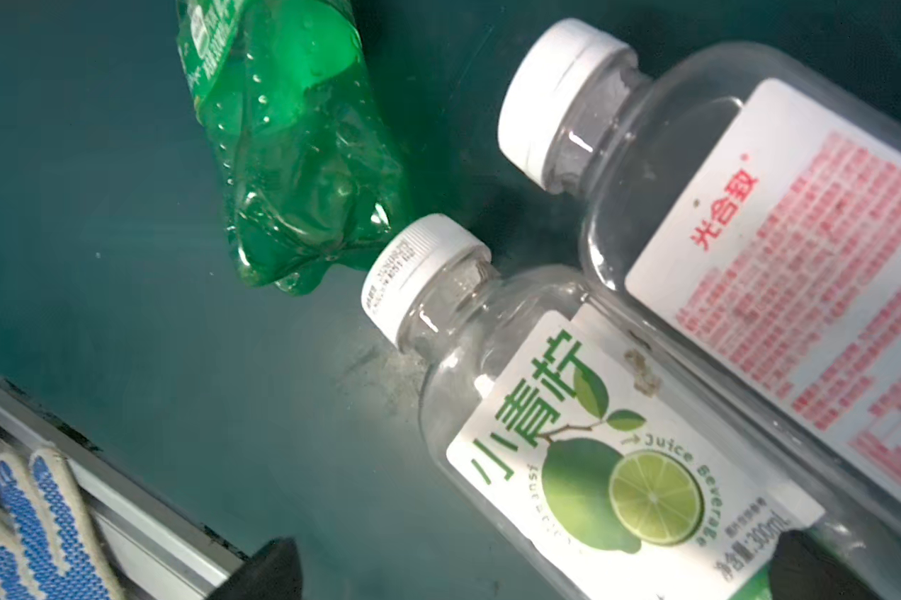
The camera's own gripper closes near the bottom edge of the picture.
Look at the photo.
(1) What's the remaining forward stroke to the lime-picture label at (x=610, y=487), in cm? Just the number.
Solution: 2.4
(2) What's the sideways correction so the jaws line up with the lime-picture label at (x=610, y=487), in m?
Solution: 0.023 right
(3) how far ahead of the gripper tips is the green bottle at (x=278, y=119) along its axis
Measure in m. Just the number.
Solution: 0.080
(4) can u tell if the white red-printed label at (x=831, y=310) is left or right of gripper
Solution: right
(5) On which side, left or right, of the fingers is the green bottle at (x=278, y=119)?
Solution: left
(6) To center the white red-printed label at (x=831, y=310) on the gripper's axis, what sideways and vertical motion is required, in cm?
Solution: 6.3 right / 4.1 up
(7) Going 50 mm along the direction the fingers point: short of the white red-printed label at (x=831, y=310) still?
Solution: No.
